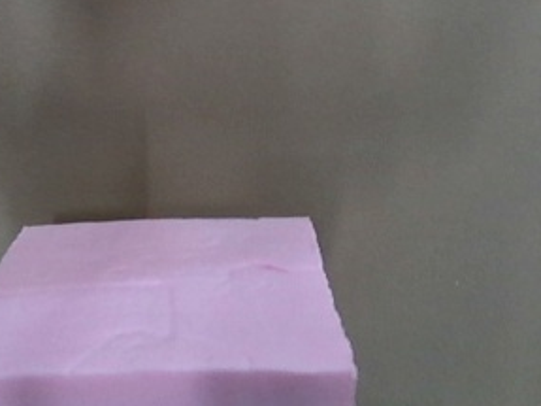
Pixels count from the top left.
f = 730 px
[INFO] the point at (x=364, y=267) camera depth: 19.3 cm.
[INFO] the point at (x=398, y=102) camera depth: 18.0 cm.
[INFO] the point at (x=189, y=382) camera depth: 10.1 cm.
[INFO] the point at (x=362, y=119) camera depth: 18.0 cm.
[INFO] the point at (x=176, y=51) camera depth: 16.6 cm.
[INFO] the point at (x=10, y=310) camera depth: 11.7 cm.
